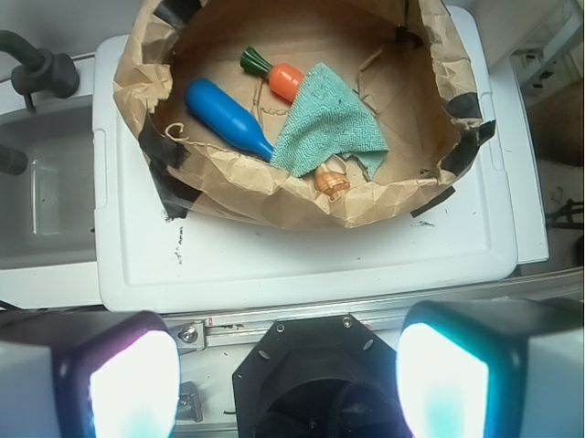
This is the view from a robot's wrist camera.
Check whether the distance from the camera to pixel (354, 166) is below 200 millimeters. no
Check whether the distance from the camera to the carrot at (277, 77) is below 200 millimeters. no
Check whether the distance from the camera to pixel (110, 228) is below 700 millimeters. yes
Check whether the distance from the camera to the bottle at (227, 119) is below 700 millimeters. yes
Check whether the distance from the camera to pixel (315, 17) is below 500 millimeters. yes
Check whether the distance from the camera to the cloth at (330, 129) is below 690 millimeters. yes
